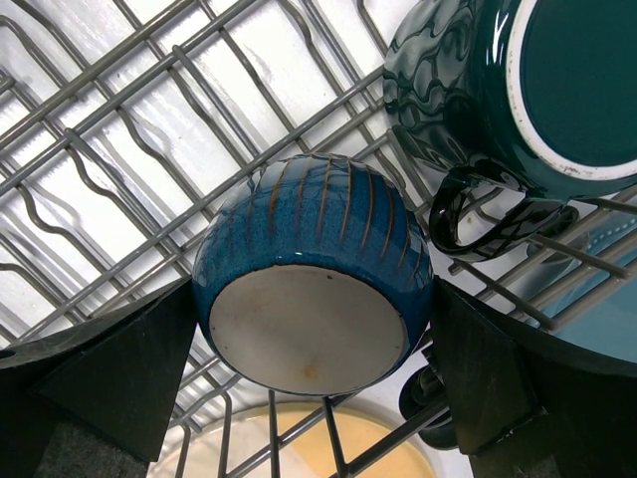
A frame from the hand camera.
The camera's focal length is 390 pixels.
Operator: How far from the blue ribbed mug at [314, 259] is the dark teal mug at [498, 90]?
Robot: Roughly 66mm.
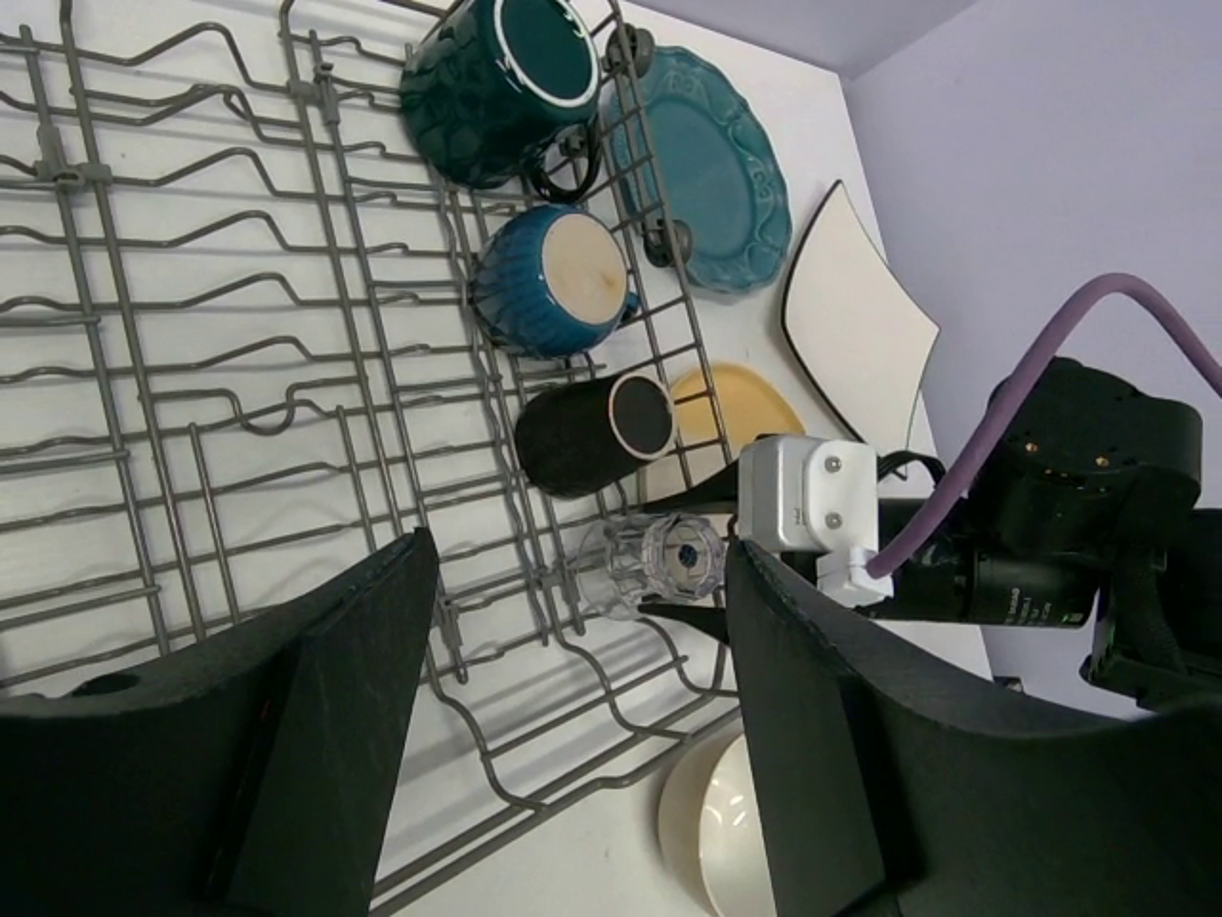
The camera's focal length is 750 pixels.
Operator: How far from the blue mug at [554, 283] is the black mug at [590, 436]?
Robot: Roughly 84mm.
